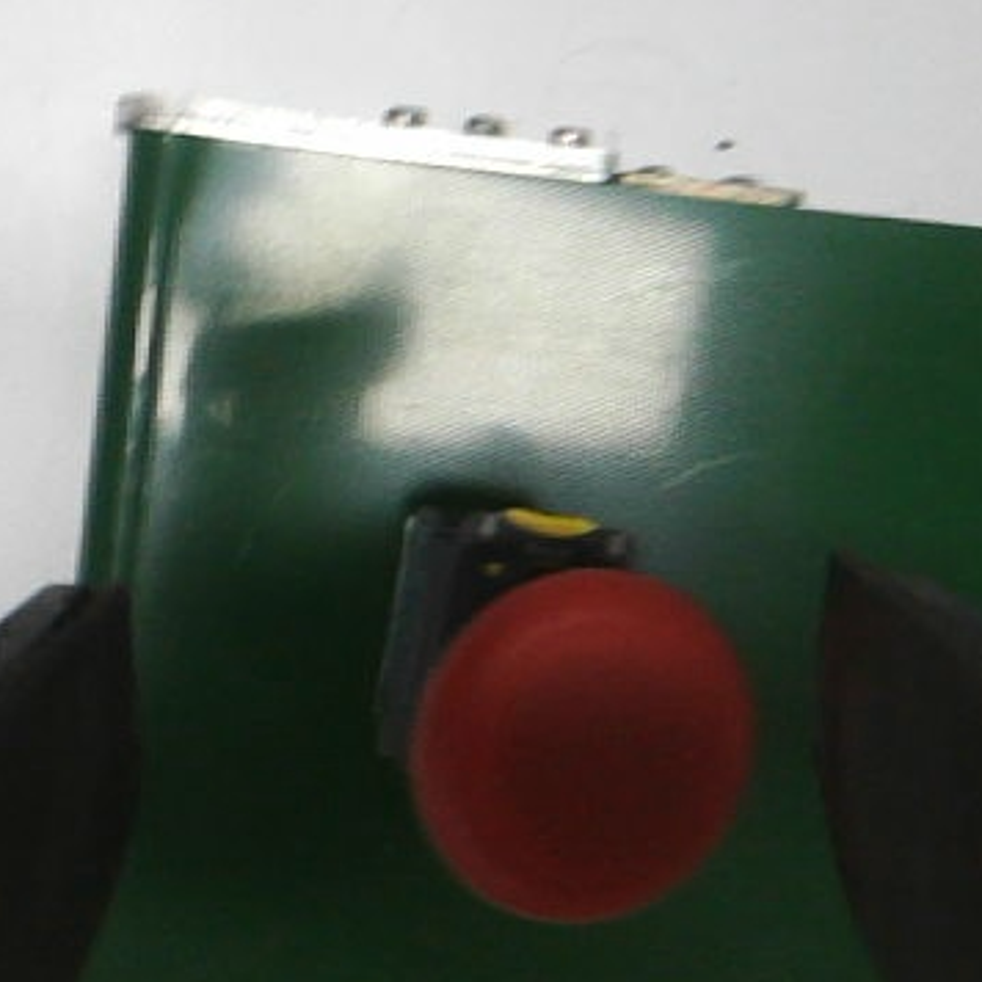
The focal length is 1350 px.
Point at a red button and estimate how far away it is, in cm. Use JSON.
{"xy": [586, 726], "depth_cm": 16.0}
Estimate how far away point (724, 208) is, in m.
0.221
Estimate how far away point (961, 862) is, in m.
0.095
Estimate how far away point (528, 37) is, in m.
0.288
